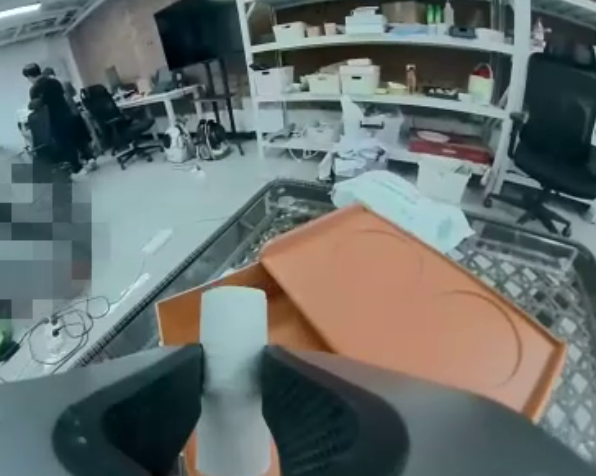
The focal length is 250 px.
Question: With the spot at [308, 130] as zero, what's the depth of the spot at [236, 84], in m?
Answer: 0.53

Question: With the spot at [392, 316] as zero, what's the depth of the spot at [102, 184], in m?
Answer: 2.03

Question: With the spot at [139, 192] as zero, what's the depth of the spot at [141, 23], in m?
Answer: 0.30

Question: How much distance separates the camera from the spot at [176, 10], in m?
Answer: 1.78

